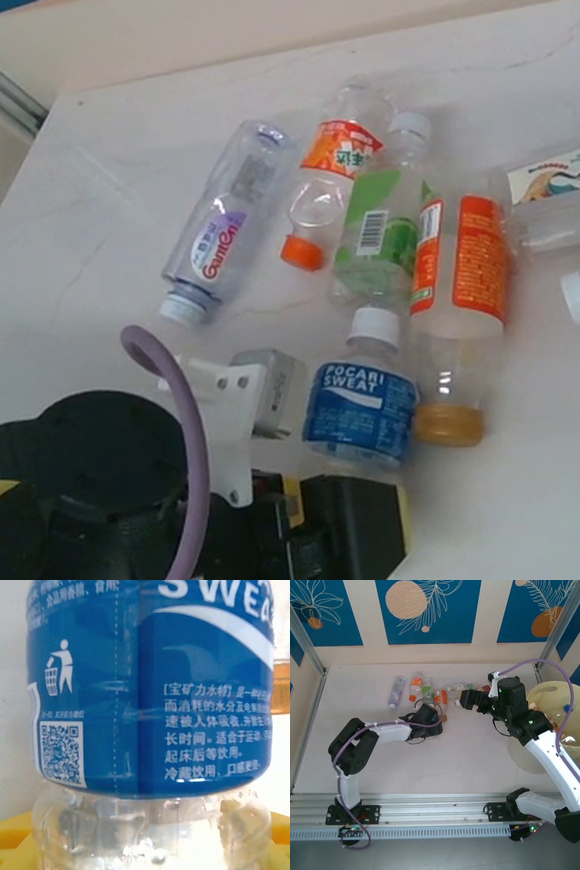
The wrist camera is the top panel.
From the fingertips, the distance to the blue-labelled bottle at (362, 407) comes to 295mm.
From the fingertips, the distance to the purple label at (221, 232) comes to 446mm.
